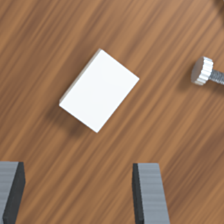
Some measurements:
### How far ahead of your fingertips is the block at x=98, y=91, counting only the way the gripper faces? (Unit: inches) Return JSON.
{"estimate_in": 3.6}

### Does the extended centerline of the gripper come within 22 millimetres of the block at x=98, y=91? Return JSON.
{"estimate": true}

